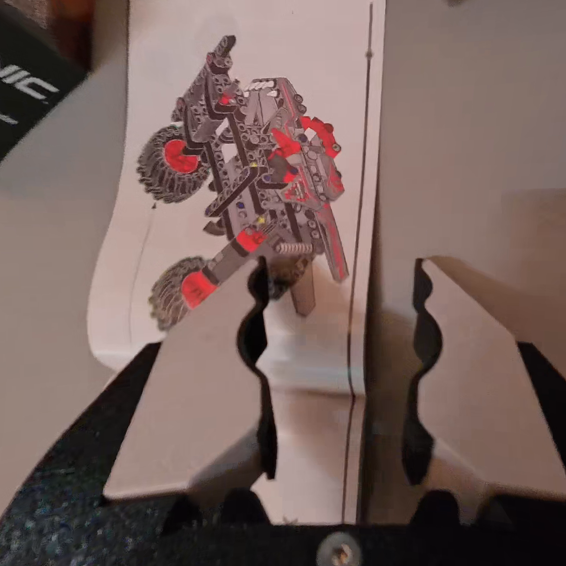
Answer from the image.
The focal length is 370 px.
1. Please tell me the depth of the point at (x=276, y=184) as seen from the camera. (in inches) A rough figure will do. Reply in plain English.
Approximately 7in.
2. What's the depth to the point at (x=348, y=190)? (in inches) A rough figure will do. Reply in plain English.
Approximately 6in.
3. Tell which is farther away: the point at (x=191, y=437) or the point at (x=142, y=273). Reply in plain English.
The point at (x=142, y=273) lies farther out.
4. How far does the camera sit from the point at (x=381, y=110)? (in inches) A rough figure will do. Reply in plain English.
The depth is 6in.
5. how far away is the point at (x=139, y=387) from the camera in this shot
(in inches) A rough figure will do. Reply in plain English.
That's 3in.
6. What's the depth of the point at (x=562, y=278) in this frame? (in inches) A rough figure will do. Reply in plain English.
Around 5in.
